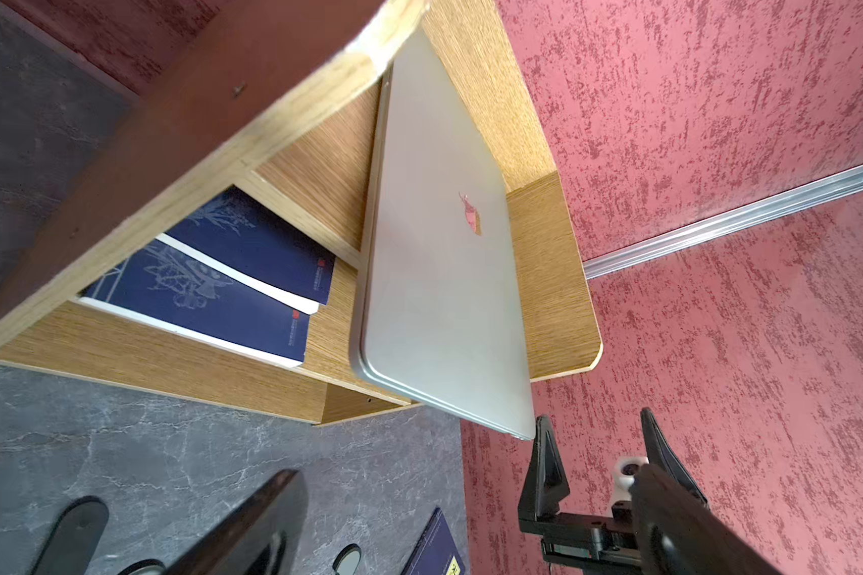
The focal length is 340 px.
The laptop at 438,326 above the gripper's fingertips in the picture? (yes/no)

Yes.

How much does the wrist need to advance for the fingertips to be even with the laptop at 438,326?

9.7 centimetres.

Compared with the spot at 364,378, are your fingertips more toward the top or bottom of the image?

Bottom.

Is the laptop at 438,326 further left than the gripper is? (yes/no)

Yes.

